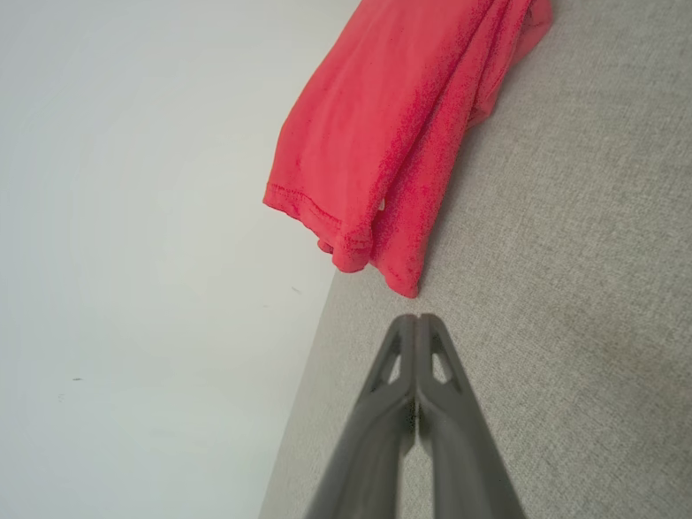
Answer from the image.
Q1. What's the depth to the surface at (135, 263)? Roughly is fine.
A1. ~56 centimeters.

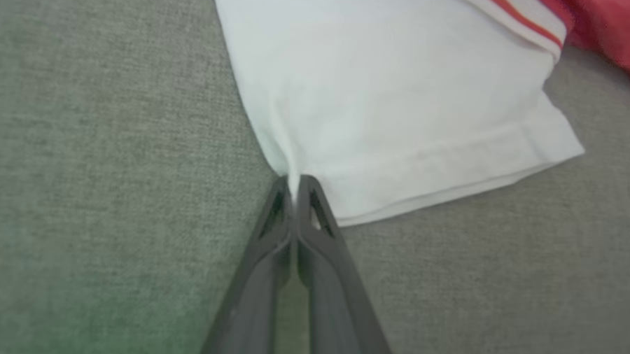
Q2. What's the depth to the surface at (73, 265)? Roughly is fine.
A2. ~7 centimeters.

